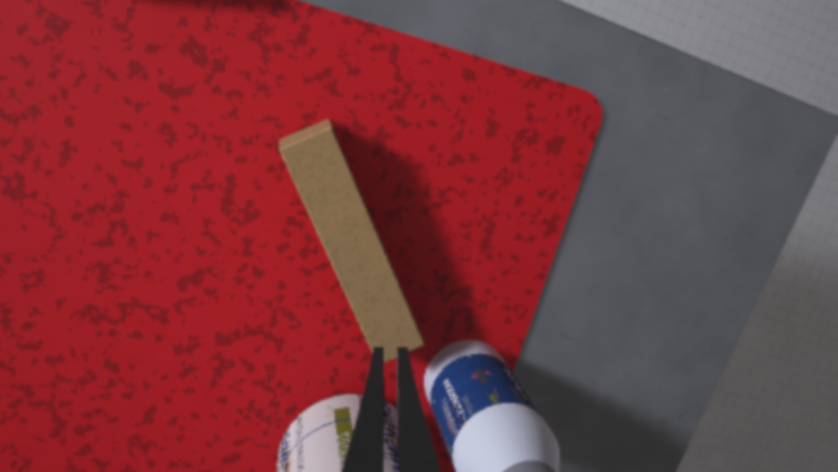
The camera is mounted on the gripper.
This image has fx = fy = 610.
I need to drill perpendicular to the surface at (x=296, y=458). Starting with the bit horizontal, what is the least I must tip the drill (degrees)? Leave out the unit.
0
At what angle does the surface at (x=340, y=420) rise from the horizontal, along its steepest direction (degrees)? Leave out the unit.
90
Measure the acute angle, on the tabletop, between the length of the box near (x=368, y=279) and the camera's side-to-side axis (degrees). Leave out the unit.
69
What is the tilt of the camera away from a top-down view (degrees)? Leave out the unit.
21
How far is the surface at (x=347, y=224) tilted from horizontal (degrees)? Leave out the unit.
0
